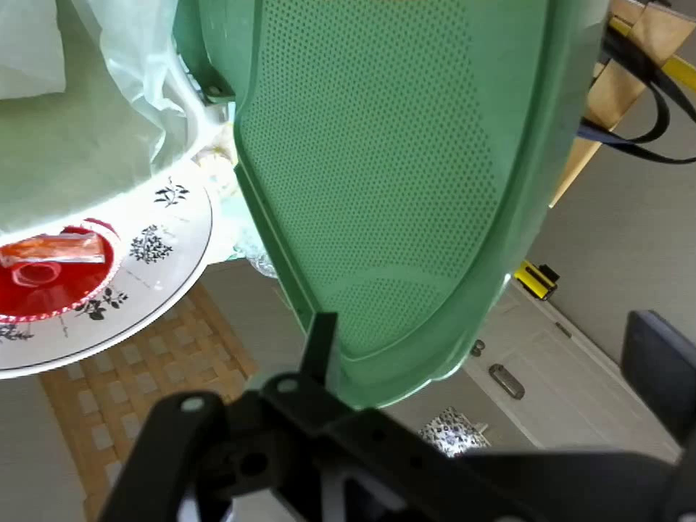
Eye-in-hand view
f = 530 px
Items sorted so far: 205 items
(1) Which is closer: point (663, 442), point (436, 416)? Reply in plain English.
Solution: The closer one is point (436, 416).
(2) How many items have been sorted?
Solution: 205 items have been sorted so far.
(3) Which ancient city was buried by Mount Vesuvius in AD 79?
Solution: Pompeii was buried by the eruption of Mount Vesuvius in AD 79.
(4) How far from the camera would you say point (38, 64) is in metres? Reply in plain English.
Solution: Around 0.32 m.
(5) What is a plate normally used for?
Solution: It is normally used for holding or serving food.
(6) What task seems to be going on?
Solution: Handling a green plastic tray or board
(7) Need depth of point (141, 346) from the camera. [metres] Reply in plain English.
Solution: I'd say 1.05 m.
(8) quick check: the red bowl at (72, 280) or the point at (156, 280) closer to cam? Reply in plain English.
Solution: The red bowl is closest.
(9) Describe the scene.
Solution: A black gripper is close to a large green plastic item with a textured pattern of small dots. To the left are a patterned white plate, a small red dish and some pale plastic or paper, with a woven tan surface below them. A pale panel with a dark handle and a yellow and black object are on the right.
